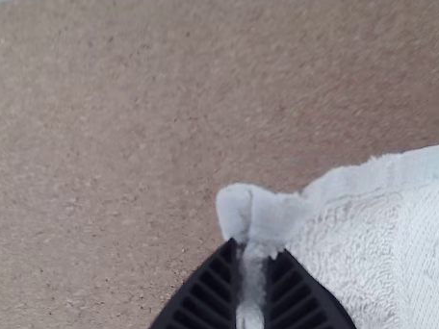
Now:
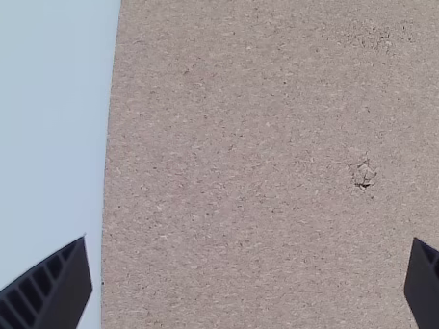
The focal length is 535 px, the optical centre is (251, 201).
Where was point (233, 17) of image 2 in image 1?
[25, 303]
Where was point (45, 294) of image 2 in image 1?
on the gripper
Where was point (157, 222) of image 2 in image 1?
out of view
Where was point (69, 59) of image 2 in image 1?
out of view
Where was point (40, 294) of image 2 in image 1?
on the gripper
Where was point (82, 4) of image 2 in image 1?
out of view
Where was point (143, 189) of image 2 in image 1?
out of view
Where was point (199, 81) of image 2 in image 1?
out of view
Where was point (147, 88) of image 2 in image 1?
out of view
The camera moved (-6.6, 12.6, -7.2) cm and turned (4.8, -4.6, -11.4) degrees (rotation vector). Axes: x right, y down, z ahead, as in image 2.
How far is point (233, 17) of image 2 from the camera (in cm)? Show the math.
In image 1: (25, 303)
Lens distortion: too large to triangulate
Depth by eye ≈ 24.7 cm
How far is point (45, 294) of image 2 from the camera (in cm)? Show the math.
In image 1: it moves with the camera, so can't triangulate
Depth by eye ≈ 11.0 cm
